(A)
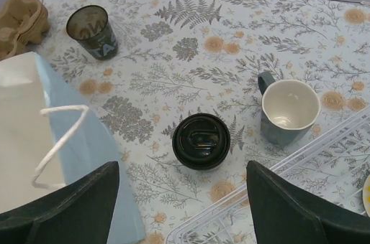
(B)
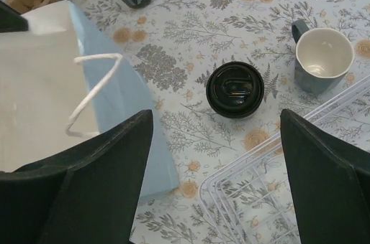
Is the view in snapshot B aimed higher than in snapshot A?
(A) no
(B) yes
(A) no
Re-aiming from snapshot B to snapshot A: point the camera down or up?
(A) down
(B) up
(B) up
